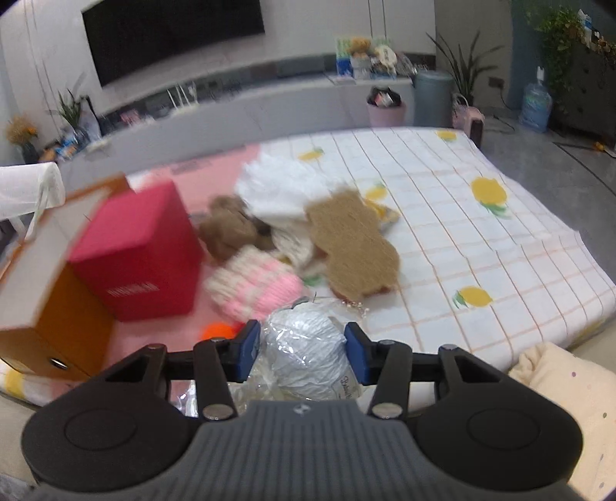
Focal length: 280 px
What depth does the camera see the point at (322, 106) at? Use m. 1.540 meters
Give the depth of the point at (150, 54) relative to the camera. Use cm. 127.7 centimeters
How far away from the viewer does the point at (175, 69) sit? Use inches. 57.5 inches
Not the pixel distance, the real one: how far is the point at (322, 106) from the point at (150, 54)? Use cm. 116.7 centimeters
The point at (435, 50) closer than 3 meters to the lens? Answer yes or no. yes
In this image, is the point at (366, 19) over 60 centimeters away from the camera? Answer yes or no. yes
